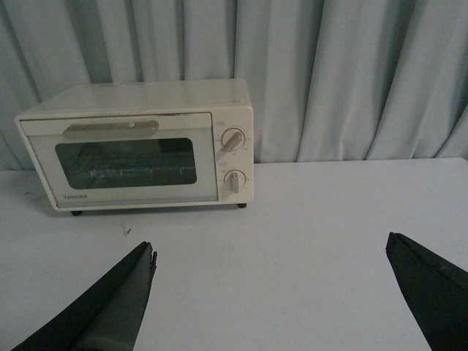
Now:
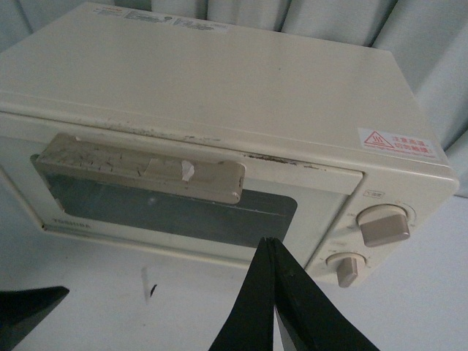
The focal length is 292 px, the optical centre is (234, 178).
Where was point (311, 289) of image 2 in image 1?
on the gripper
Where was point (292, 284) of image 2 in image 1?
on the gripper
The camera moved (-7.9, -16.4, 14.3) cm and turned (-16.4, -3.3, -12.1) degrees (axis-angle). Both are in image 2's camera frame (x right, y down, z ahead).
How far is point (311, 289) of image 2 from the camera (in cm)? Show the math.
In image 1: it moves with the camera, so can't triangulate
Estimated depth: about 7.2 cm
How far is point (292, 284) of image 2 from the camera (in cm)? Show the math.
In image 1: it moves with the camera, so can't triangulate
Estimated depth: about 7.4 cm
